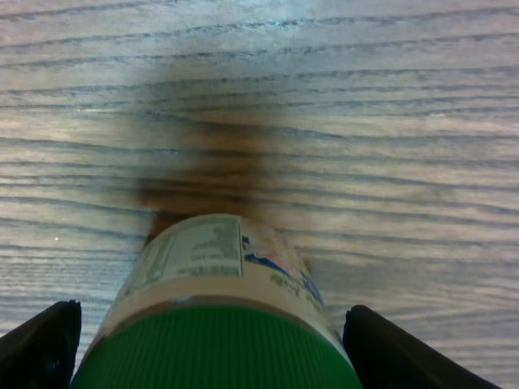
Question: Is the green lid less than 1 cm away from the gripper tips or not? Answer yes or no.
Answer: no

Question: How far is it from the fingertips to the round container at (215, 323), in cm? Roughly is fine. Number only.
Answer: 3

